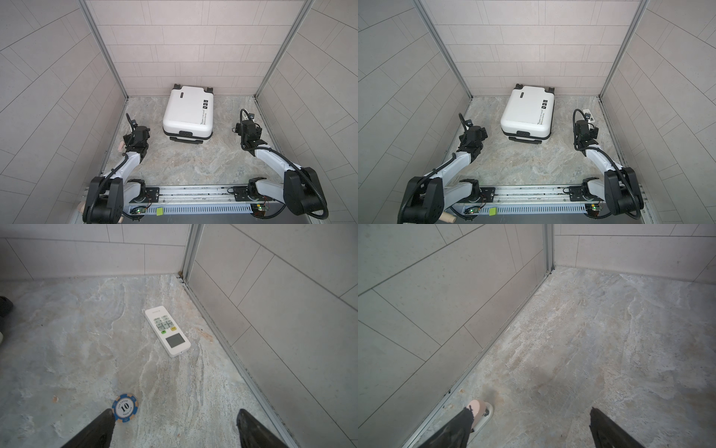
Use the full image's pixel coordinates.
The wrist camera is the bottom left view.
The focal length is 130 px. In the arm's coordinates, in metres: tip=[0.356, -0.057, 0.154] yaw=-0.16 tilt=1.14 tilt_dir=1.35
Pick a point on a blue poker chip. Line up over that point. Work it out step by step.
Blue poker chip: pixel (125, 408)
Where the gripper would land: (159, 434)
Error right in the picture ≈ -0.059 m
Error up in the picture ≈ 0.034 m
Picture right, in the arm's axes = (cos(yaw), sin(yaw)) = (cos(-0.16), sin(-0.16)) = (0.987, -0.159)
Picture up, in the arm's axes = (-sin(yaw), cos(yaw)) = (0.159, 0.987)
Move = error right * picture right + error up * picture up = -0.059 * (0.987, -0.159) + 0.034 * (0.159, 0.987) = (-0.053, 0.043) m
Target = tip + move = (0.356, -0.057) + (-0.053, 0.043) = (0.303, -0.014) m
Length of the move = sqrt((-0.053)^2 + 0.043^2) = 0.068 m
Lined up before moving (within 0.02 m)? 0.068 >= 0.02, so no
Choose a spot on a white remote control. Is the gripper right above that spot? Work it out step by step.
White remote control: pixel (167, 330)
Where the gripper would land: (159, 434)
Error right in the picture ≈ 0.005 m
Error up in the picture ≈ 0.186 m
Picture right, in the arm's axes = (cos(yaw), sin(yaw)) = (cos(-0.16), sin(-0.16)) = (0.987, -0.159)
Picture up, in the arm's axes = (-sin(yaw), cos(yaw)) = (0.159, 0.987)
Move = error right * picture right + error up * picture up = 0.005 * (0.987, -0.159) + 0.186 * (0.159, 0.987) = (0.035, 0.183) m
Target = tip + move = (0.356, -0.057) + (0.035, 0.183) = (0.391, 0.126) m
Length of the move = sqrt(0.035^2 + 0.183^2) = 0.186 m
Lined up (within 0.02 m)? 0.186 >= 0.02, so no
